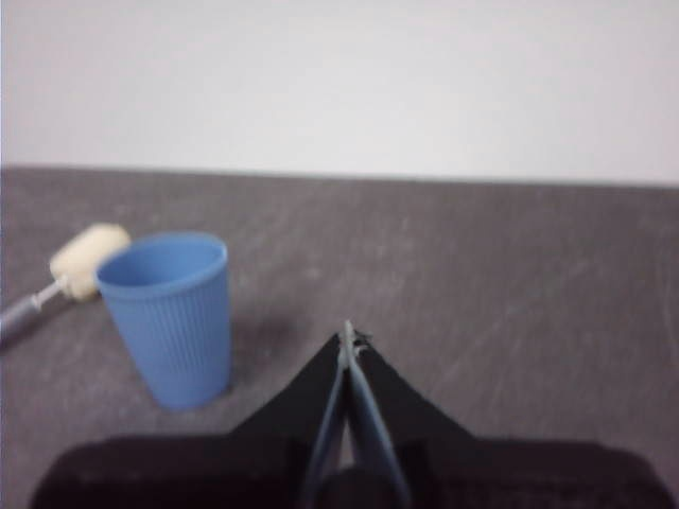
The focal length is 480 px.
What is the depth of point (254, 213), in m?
0.66
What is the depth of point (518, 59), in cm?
65.4
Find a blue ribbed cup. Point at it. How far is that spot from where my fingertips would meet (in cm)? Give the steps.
Where the fingertips would meet: pixel (347, 345), depth ≈ 13.4 cm
Blue ribbed cup: pixel (163, 288), depth ≈ 27.9 cm
Ahead = object depth - fingertip depth = 27.9 - 13.4 = 14.5 cm
Right of the fingertips ≈ -10.7 cm
Down from the fingertips ≈ -0.5 cm
Straight-line distance = sqrt(ahead^2 + right^2 + down^2) = sqrt(14.5^2 + (-10.7)^2 + (-0.5)^2) = 18.0 cm
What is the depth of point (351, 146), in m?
0.76
